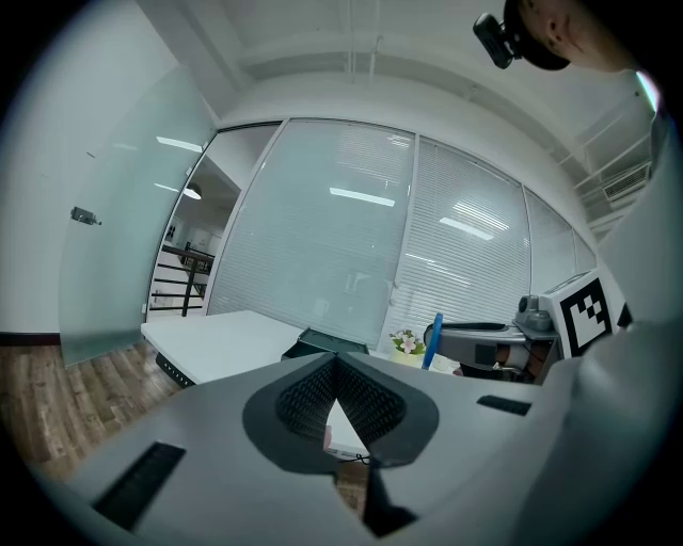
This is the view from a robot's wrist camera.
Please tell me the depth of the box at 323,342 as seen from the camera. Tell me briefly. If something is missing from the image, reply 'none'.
About 567 millimetres.
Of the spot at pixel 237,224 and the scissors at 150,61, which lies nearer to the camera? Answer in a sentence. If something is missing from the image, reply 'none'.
none
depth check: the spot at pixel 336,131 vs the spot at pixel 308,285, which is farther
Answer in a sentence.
It would be the spot at pixel 336,131.
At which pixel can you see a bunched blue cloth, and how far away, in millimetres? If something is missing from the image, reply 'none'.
none
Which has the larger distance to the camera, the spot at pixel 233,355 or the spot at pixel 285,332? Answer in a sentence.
The spot at pixel 285,332 is deeper.
